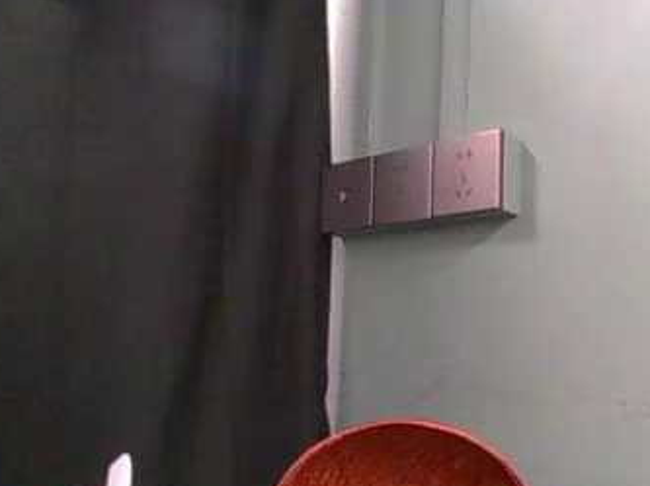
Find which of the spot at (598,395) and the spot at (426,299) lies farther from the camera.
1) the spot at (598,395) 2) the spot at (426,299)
2
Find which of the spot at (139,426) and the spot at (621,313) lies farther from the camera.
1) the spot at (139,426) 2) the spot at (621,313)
1
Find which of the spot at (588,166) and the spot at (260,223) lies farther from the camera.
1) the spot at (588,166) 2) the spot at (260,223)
2
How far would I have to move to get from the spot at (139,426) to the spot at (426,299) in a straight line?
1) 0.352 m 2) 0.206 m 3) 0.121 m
1
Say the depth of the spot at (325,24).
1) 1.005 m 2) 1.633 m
1
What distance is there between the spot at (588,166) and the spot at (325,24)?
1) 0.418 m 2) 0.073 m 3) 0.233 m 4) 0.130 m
1
